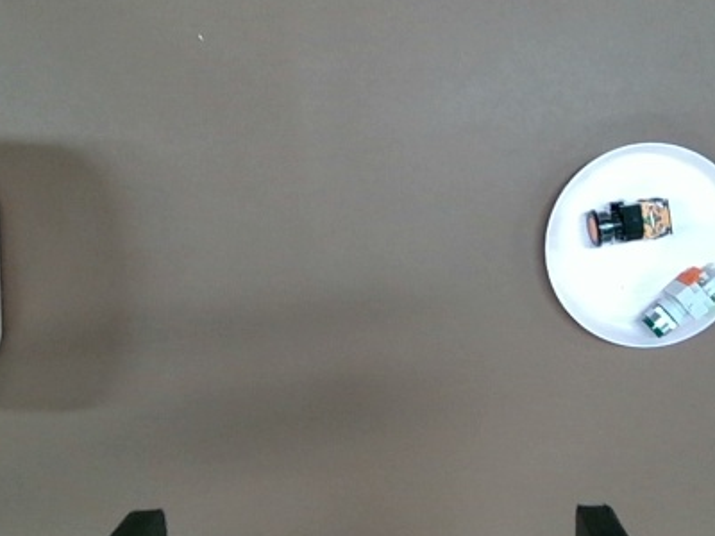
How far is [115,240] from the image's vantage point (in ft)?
2.20

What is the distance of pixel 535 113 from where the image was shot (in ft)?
2.02

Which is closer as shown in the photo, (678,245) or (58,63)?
(678,245)

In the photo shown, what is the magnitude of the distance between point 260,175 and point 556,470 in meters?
0.40

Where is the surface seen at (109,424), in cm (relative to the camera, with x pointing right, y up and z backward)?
(-23.9, -15.2, -69.4)

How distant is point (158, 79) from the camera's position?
2.122 feet

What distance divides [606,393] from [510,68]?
31.6 cm

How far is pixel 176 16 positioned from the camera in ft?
2.09

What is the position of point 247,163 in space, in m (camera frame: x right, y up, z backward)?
(-0.100, 0.096, -0.647)

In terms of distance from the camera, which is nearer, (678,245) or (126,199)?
(678,245)

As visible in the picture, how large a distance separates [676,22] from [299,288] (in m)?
0.42

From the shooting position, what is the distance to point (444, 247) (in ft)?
2.09

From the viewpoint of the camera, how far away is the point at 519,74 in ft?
2.01

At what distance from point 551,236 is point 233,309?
30.4cm

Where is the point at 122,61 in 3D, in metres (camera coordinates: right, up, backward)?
(-0.213, 0.188, -0.648)

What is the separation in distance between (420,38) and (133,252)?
333 mm

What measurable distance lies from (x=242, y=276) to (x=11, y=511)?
33.9 cm

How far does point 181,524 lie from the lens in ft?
2.29

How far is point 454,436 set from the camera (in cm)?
65.8

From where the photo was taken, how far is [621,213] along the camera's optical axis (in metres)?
0.59
